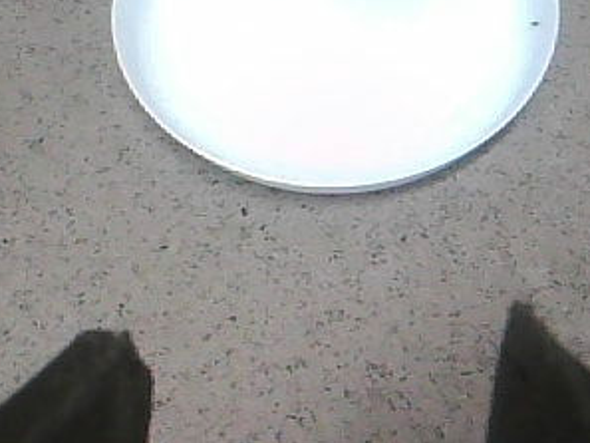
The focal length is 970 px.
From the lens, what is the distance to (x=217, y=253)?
36.5 centimetres

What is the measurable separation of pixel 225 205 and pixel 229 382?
71mm

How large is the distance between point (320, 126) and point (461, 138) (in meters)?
0.06

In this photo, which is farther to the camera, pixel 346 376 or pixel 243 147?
pixel 243 147

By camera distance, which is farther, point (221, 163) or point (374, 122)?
point (374, 122)

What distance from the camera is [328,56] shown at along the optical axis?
40.4 cm

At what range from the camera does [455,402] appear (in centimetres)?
33.2

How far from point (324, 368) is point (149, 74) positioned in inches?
5.53

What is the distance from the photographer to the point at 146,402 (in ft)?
0.41

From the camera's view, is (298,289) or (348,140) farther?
(348,140)

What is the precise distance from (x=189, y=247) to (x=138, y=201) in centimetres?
3.0

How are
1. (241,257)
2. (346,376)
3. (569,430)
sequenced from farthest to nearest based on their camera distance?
1. (241,257)
2. (346,376)
3. (569,430)

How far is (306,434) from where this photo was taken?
1.084 ft

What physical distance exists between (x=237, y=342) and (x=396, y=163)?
0.09 meters

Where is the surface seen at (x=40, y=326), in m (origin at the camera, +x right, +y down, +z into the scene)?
(-0.091, 0.038, 0.355)

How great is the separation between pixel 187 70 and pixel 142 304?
10.3 centimetres

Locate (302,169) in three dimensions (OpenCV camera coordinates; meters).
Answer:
(0.003, -0.020, 0.372)

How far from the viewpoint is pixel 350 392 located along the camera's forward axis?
33.7cm

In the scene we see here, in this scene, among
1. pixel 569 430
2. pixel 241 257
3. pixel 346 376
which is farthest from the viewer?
pixel 241 257

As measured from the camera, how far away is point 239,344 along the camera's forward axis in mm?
347

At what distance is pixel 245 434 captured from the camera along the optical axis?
0.33 m

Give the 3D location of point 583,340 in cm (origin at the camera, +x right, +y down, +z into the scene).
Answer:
(10.1, 4.2, 34.1)

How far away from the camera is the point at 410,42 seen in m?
0.41
